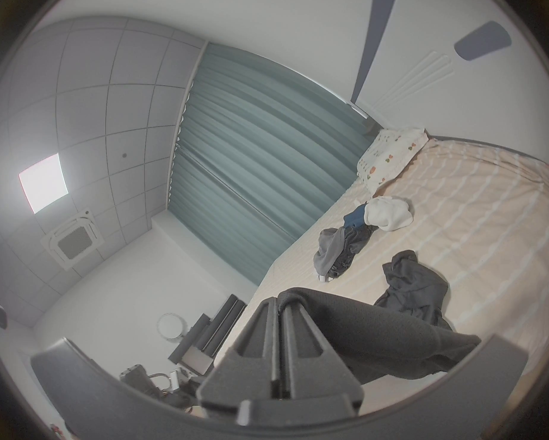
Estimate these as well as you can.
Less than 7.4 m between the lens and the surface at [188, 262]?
Yep
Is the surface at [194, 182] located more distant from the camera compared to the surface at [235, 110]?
Yep
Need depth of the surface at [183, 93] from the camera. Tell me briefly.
1.64 m, roughly.
